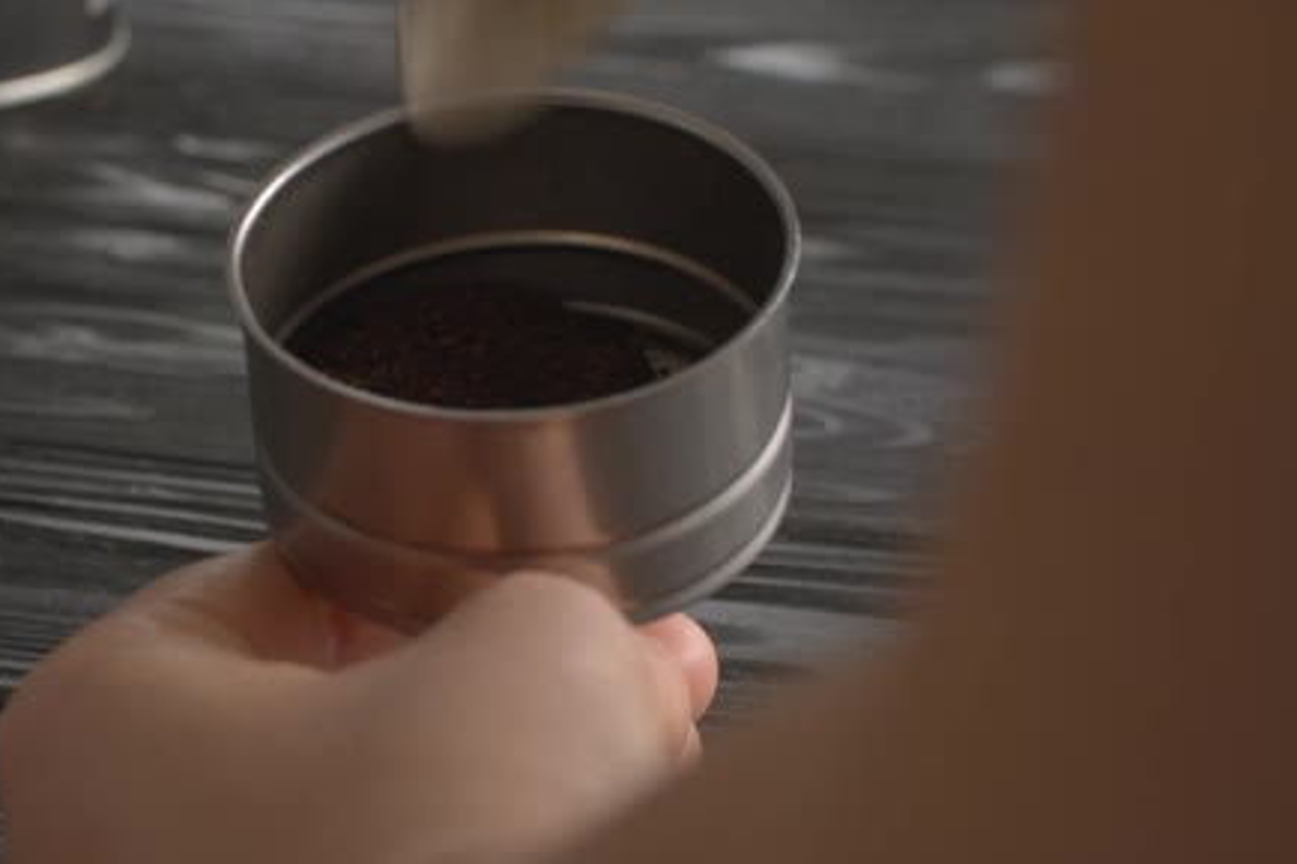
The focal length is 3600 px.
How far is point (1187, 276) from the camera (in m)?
0.293
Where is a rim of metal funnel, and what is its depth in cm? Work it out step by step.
Location: (539, 103)
Edges: (228, 276), (796, 228)
Size in pixels = sqrt((796 - 228)^2 + (276 - 228)^2) = 570 px
True size: about 7.3 cm
Depth = focal length * true size / size in pixels = 3600 * 7.3 / 570 = 46.1 cm
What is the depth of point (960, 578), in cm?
31.5
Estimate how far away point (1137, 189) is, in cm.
29.2
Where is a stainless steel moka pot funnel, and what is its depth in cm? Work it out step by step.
Location: (542, 464)
Edges: (255, 423), (781, 303)
Size in pixels = sqrt((781 - 255)^2 + (423 - 303)^2) = 540 px
True size: about 6.5 cm
Depth = focal length * true size / size in pixels = 3600 * 6.5 / 540 = 43.3 cm
